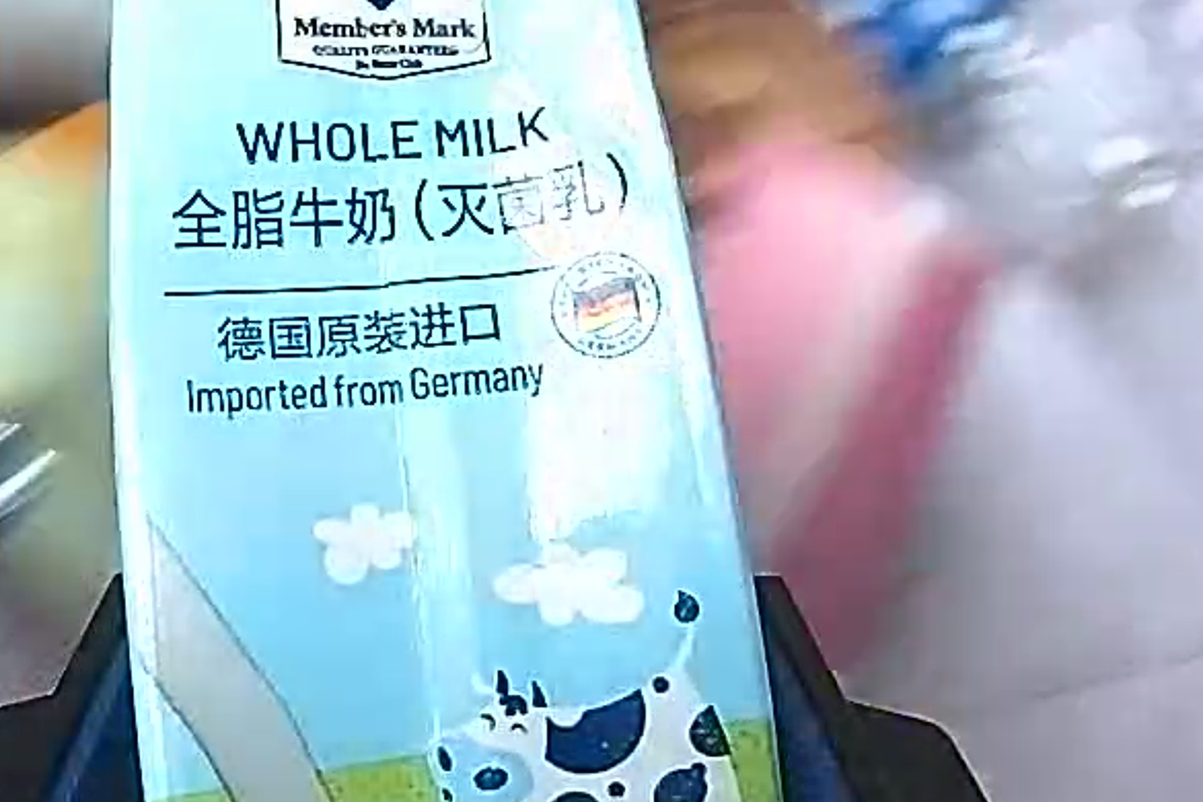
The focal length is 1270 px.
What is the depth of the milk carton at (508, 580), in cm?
10.3
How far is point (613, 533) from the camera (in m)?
0.10
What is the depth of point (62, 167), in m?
0.21
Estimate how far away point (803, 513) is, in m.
0.21
